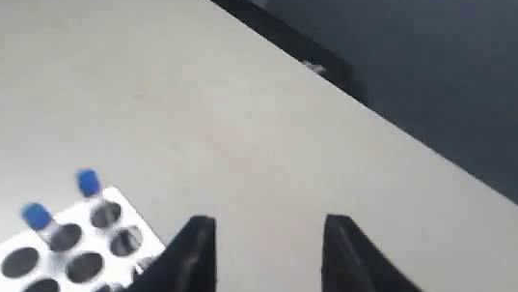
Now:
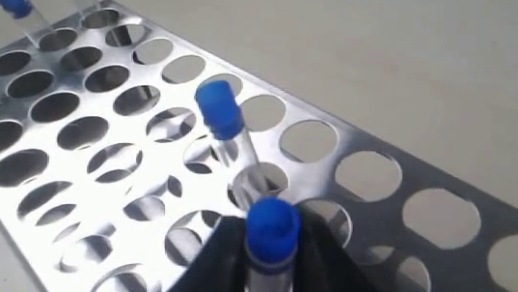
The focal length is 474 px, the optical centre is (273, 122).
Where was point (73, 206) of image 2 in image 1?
out of view
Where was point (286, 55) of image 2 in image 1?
[253, 211]
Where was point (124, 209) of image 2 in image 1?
out of view
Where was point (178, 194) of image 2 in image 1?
out of view
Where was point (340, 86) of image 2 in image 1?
[295, 260]
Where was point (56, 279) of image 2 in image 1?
out of view
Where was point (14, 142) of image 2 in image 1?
out of view
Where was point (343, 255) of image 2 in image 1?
on the gripper
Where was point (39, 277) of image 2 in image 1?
out of view
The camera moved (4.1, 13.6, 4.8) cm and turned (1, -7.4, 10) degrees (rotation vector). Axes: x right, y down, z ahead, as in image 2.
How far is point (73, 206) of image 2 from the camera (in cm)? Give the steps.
Same point in image 1: out of view, so can't triangulate
Depth by eye ≈ 16.6 cm
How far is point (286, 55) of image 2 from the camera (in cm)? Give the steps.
Same point in image 1: (253, 211)
Lens distortion: small
Corrected for the turn = (253, 211) rotated by (-1, 7.4, -10) degrees = (331, 217)
Disparity in y = 217 - 55 = 162 px
Pixels from centre = 217 - 122 = 95 px
Depth = (focal length · move down - pixels from centre · move ahead) / disparity = (474 · 13.6 - 95 · 4.8) / 162 = (6446.4 - 456) / 162 = 5990.4 / 162 = 37.0 cm
